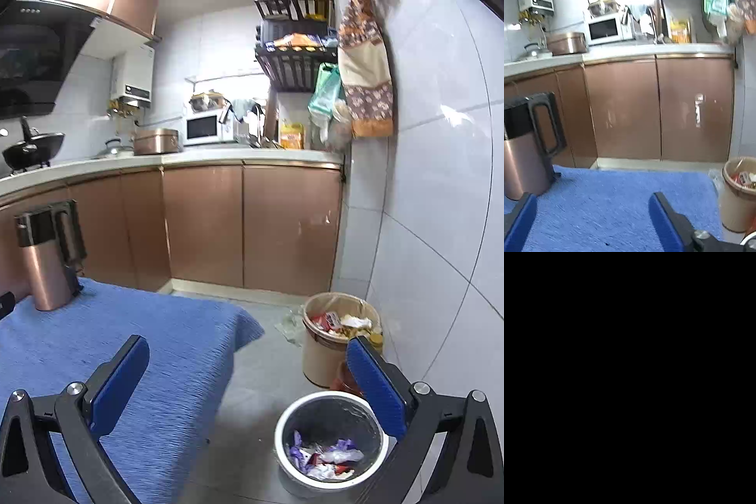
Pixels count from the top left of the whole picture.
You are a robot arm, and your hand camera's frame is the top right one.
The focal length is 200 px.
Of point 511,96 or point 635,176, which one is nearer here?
point 635,176

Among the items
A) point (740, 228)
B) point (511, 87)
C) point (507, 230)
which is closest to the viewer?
point (507, 230)

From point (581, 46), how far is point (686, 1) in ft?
3.150

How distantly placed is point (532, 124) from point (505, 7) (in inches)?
52.56

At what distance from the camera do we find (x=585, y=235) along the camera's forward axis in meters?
0.316

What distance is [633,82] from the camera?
3.784 feet

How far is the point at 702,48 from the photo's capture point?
3.228 ft

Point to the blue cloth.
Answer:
(596, 247)

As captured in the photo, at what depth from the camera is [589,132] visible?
126.7cm

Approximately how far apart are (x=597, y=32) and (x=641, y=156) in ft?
3.656

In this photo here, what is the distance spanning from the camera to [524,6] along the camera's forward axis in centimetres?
121.1

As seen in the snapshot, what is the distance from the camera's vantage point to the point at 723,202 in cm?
81.3

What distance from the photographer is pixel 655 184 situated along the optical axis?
46.0 cm

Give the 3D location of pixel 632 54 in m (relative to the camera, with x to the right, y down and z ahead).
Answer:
(0.027, -0.411, 1.095)

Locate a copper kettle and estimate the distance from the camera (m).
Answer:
[523,150], 0.403 m

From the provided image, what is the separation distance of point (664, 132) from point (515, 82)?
88.8cm

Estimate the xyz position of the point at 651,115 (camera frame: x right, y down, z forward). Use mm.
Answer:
(133, -66, 1199)

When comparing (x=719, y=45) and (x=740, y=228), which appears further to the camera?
(x=719, y=45)

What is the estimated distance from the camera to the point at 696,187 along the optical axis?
1.404 ft
